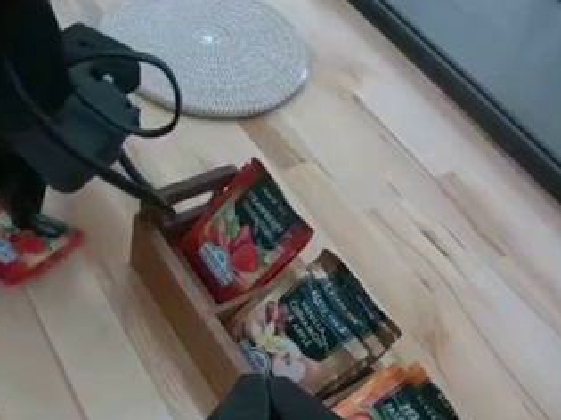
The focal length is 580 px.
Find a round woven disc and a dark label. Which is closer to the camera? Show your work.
Round woven disc: pixel (228, 43), depth ≈ 54.0 cm
Dark label: pixel (264, 212), depth ≈ 35.3 cm
Comparison: 35.3 < 54.0
Answer: dark label
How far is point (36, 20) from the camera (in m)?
0.22
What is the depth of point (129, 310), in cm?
37.8
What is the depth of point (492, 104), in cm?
54.3
